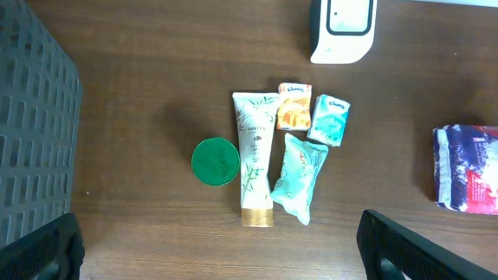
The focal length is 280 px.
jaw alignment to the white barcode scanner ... 7in right, then 2in up
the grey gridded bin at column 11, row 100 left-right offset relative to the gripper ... 8in left
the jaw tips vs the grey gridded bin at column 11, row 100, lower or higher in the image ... lower
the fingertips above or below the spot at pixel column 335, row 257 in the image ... above
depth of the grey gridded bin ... 10in
